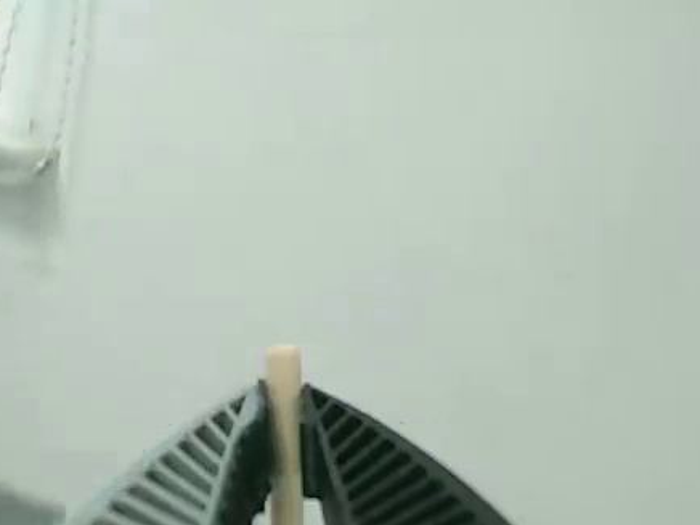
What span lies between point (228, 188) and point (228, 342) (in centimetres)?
12.3

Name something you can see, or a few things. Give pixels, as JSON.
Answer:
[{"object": "chopstick", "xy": [283, 416]}]

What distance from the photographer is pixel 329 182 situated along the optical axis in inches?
20.83

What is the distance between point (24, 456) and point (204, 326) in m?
0.227

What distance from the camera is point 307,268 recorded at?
1.795 feet

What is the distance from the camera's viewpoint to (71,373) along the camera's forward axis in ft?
2.054

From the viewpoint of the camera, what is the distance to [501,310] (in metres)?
0.511

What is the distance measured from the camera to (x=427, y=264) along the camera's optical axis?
0.520 m

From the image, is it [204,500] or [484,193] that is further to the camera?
[484,193]

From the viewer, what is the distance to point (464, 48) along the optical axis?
48.5cm

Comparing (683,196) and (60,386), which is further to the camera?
(60,386)

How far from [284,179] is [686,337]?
0.298m

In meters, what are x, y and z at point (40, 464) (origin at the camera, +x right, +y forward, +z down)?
(-0.275, 0.644, 0.180)

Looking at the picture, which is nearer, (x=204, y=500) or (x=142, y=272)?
(x=204, y=500)

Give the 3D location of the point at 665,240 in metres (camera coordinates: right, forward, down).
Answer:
(0.204, 0.472, -0.014)

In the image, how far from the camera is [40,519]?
0.532m

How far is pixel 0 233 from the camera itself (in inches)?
24.39

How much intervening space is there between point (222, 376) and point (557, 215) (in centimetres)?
28.9
